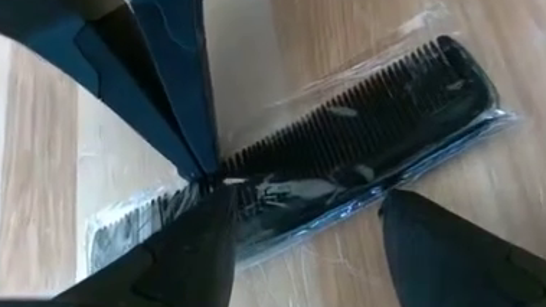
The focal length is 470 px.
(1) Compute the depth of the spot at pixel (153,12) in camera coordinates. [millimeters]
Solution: about 118 millimeters
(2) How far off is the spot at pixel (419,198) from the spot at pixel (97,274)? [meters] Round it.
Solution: about 0.06 meters
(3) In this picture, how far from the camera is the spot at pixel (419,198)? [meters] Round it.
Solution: about 0.10 meters
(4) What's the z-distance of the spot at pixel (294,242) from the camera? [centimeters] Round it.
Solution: about 13 centimeters
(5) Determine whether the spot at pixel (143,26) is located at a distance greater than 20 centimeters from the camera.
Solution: no
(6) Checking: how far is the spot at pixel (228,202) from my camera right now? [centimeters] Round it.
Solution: about 10 centimeters
